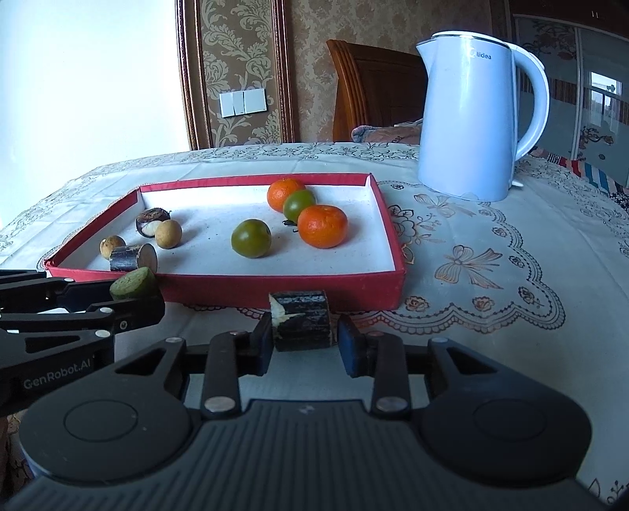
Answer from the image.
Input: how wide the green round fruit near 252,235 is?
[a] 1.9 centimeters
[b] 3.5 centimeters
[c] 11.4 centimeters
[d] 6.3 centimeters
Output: [b] 3.5 centimeters
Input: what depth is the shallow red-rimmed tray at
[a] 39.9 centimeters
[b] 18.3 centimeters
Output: [b] 18.3 centimeters
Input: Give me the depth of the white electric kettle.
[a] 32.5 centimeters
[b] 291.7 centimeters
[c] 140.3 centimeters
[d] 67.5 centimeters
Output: [a] 32.5 centimeters
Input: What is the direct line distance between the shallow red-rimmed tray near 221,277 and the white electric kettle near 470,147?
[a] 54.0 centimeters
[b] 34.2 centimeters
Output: [b] 34.2 centimeters
